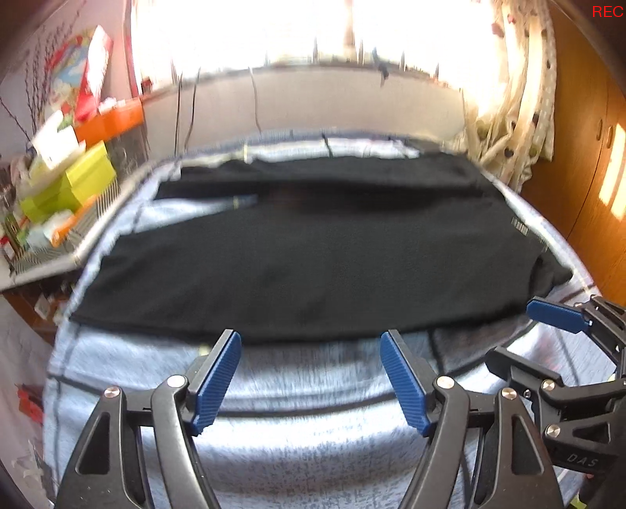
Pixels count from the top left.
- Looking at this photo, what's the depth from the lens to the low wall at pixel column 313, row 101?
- about 59.1 centimeters
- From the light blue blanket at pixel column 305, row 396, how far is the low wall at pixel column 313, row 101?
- about 73.3 centimeters
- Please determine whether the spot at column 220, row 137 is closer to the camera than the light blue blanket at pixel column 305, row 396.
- no
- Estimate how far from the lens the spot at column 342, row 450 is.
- about 11.6 centimeters
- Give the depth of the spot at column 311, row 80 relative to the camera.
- about 54.3 centimeters
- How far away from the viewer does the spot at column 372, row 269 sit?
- about 21.4 centimeters
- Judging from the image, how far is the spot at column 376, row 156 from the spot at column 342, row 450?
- about 46.1 centimeters
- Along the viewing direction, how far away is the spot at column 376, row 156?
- about 41.9 centimeters
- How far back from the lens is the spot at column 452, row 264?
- about 20.9 centimeters
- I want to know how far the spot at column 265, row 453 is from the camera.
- about 11.4 centimeters
